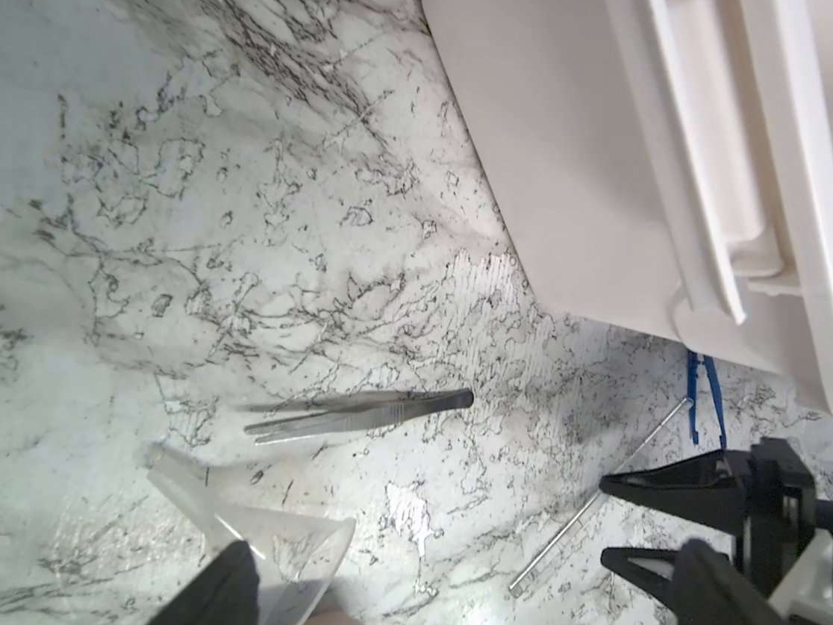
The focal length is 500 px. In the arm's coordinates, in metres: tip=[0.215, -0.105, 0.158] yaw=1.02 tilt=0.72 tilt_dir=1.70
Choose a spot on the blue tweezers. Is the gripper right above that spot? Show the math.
Blue tweezers: pixel (691, 393)
Spot straight below the gripper: (261, 397)
Gap right in the image ≈ 0.323 m
Gap up in the image ≈ -0.042 m
Image right, in the arm's axes = (cos(yaw), sin(yaw)) = (cos(1.02), sin(1.02)) = (0.523, 0.852)
Image up, in the arm's axes = (-sin(yaw), cos(yaw)) = (-0.852, 0.523)
Move = gap right * image right + gap up * image up = 0.323 * (0.523, 0.852) + (-0.042) * (-0.852, 0.523) = (0.205, 0.253) m
New position = tip + move = (0.215, -0.105) + (0.205, 0.253) = (0.420, 0.148) m
Distance to move = sqrt(0.205^2 + 0.253^2) = 0.326 m
Lined up (within 0.02 m)? 0.326 >= 0.02, so no
